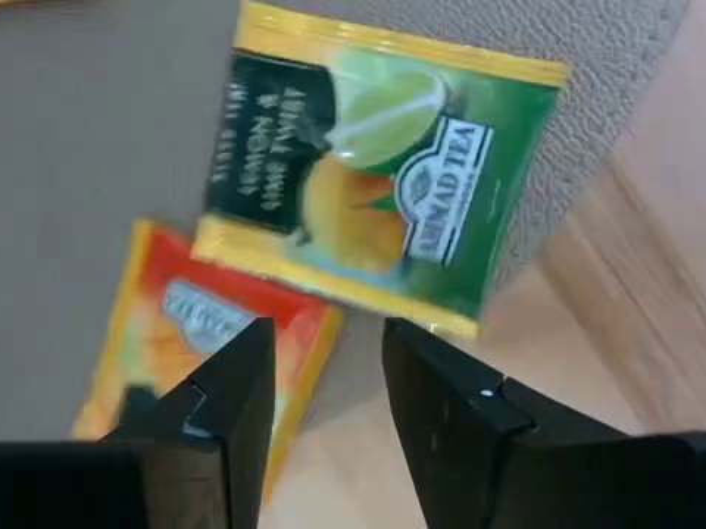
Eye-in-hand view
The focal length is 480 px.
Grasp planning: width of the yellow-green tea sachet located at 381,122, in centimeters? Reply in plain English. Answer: Edge to edge, the yellow-green tea sachet located at 381,122 spans 7.7 cm.
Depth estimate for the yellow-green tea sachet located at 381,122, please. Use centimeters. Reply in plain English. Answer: The depth of the yellow-green tea sachet located at 381,122 is 11.5 cm.
